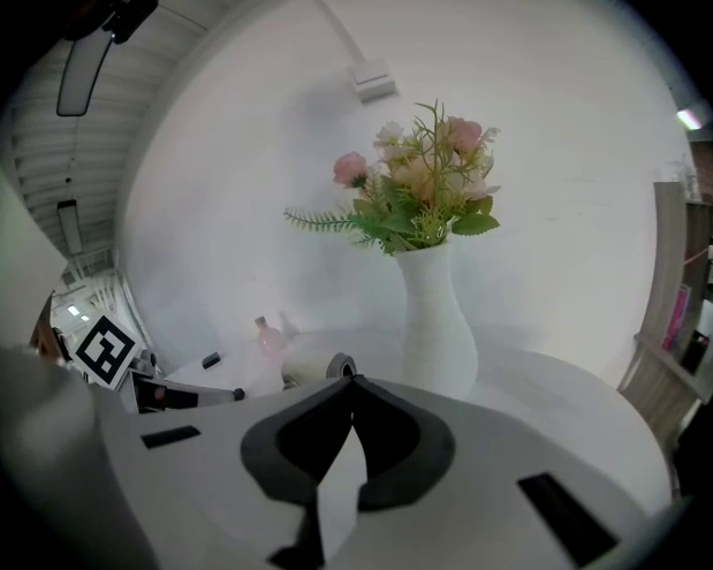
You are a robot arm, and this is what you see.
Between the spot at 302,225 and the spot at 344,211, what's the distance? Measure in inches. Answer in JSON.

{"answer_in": 4.6}

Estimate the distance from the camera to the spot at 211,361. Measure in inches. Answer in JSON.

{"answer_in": 18.0}

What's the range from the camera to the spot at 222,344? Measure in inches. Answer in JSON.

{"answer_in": 28.0}

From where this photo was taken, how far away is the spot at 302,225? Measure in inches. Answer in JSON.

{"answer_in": 16.5}

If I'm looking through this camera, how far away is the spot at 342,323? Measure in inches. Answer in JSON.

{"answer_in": 18.6}

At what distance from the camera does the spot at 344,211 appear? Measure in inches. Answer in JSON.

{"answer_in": 15.0}

